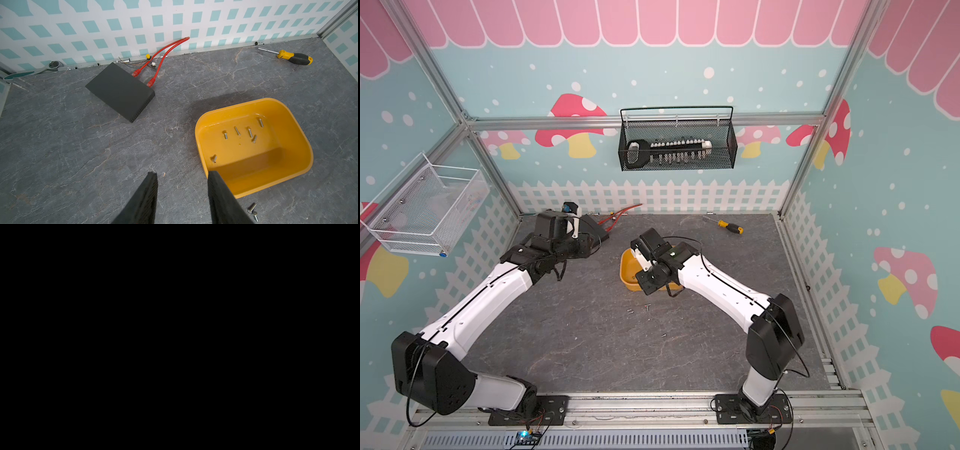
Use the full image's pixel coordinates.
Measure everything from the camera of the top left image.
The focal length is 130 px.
The Euclidean distance from the flat black case located at (119, 92) to the surface at (162, 141) measures 168 millimeters.
As far as I can tell, the flat black case located at (119, 92) is 335 millimeters from the camera.
The surface at (267, 25) has a depth from the camera of 478 millimeters.
From the viewpoint of this photo, the surface at (170, 155) is 308 millimeters away.
